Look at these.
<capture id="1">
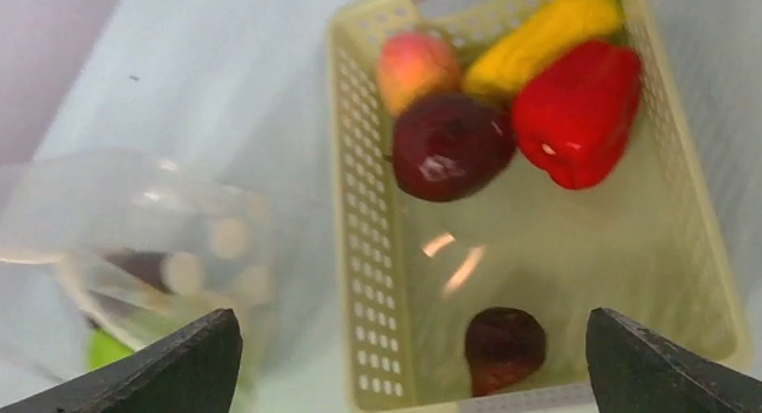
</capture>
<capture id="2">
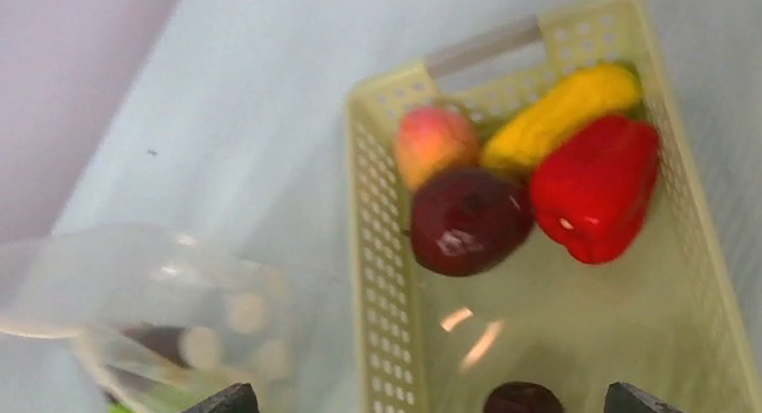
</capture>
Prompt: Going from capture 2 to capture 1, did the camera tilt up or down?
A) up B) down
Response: B

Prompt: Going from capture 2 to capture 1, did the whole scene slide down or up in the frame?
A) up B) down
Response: A

